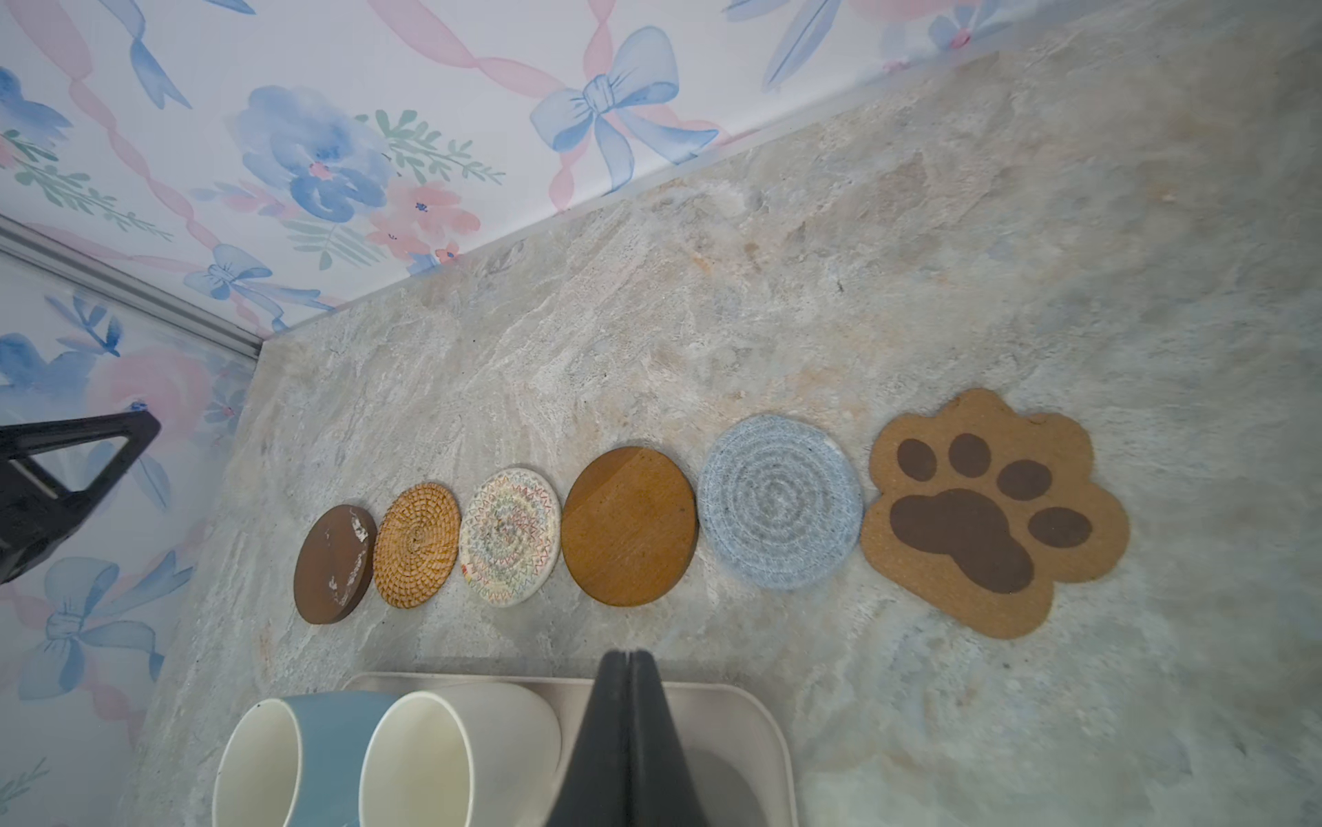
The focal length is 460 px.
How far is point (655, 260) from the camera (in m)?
0.425
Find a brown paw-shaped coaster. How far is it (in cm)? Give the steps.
Pixel: (989, 521)
Edge pixels: (934, 604), (1049, 414)
Span in the image = √((1049 − 934)² + (604 − 414)²) = 222 px
Physical span ≈ 11.8 cm
Distance from the camera = focal length × physical span / span in the image = 460 × 11.8 / 222 = 24.5 cm
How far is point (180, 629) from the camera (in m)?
0.561
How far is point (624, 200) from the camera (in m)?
0.469
